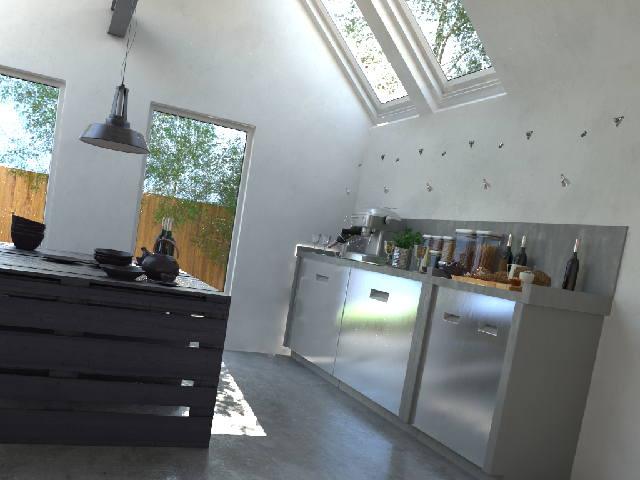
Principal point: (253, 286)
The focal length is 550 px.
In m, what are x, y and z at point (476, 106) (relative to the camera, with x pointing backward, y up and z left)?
(-4.03, 1.33, -1.67)

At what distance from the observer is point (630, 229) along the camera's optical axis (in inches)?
112

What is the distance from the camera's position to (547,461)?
115 inches

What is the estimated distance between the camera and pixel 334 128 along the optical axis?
17.5 ft

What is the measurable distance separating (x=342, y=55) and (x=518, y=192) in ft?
7.91

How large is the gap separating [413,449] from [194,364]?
1.51 meters

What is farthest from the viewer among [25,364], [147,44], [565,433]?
[147,44]

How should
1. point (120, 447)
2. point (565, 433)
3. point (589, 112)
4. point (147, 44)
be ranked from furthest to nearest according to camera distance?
point (147, 44)
point (589, 112)
point (565, 433)
point (120, 447)

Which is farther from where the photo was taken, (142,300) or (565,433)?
(565,433)

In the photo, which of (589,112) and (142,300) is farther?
(589,112)

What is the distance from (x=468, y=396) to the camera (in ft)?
9.96

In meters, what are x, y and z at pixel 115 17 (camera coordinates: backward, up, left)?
(-4.15, 2.04, 1.01)

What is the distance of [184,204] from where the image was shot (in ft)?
16.5

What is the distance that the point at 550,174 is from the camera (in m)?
3.35

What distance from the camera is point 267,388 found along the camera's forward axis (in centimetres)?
413

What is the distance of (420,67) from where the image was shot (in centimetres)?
439

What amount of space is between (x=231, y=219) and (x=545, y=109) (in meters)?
2.73

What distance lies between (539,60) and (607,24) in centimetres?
49

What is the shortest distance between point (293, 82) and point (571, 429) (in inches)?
145

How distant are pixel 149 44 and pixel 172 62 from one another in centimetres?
23

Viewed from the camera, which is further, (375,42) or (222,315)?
(375,42)

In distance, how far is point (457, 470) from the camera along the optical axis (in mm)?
3075

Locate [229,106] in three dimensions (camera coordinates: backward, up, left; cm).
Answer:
(-496, 163, 19)
